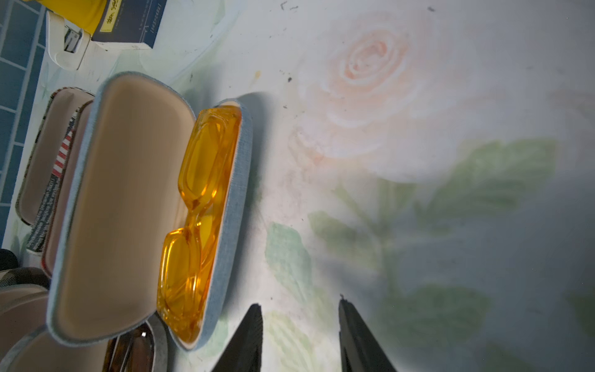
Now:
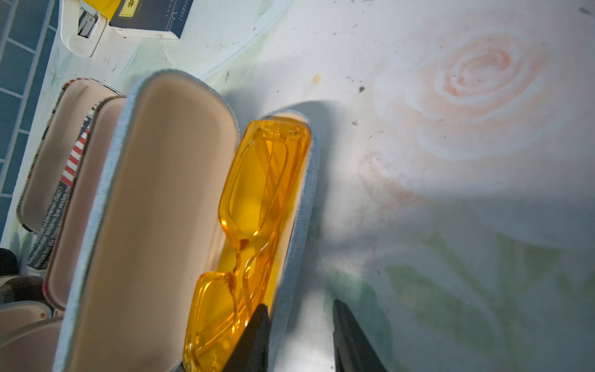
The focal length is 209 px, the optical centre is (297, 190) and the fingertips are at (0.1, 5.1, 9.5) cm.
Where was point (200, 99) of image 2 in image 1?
[158, 94]
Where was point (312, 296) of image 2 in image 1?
[256, 246]
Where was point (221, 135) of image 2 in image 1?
[180, 124]
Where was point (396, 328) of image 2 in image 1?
[314, 260]
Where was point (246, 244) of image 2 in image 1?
[196, 203]
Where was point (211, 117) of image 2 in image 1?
[171, 109]
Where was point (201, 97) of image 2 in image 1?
[159, 93]
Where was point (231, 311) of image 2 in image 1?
[186, 255]
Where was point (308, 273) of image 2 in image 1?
[253, 229]
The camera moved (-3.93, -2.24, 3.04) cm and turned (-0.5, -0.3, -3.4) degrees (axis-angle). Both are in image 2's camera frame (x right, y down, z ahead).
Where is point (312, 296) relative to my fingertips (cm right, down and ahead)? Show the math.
Match in image 1: (256, 246)
Lens distortion: small
With the camera's turn undone = (256, 246) rotated by (0.5, 0.3, 3.4) degrees = (254, 242)
Disparity in x = 254 - 312 = -58 px
Pixels from centre = 254 - 297 = -43 px
Depth = (focal length * move right - pixels from centre * move ahead) / disparity = (209 * (-3.93) - (-43) * 3.04) / (-58) = (-821.37 - (-130.72)) / (-58) = -690.65 / (-58) = 11.9 cm
Right of the camera ~ 0.8 cm
Down from the camera ~ 5.6 cm
From the fingertips = (right, down, depth) - fingertips = (0.8, 5.6, 11.9) - (0.1, 5.1, 9.5) = (0.7, 0.5, 2.4) cm
Between the fingers? no
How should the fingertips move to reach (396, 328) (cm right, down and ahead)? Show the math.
Match in image 1: (314, 260)
Lens distortion: small
With the camera's turn undone = (314, 260) rotated by (0.5, 0.3, 3.4) degrees = (311, 259)
Disparity in x = 311 - 396 = -85 px
Pixels from centre = 311 - 297 = 14 px
Depth = (focal length * move right - pixels from centre * move ahead) / disparity = (209 * (-3.93) - 14 * 3.04) / (-85) = (-821.37 - 42.56) / (-85) = -863.93 / (-85) = 10.2 cm
Right of the camera ~ 4.8 cm
Down from the camera ~ 6.3 cm
From the fingertips = (right, down, depth) - fingertips = (4.8, 6.3, 10.2) - (0.1, 5.1, 9.5) = (4.7, 1.2, 0.7) cm
Between the fingers? maybe
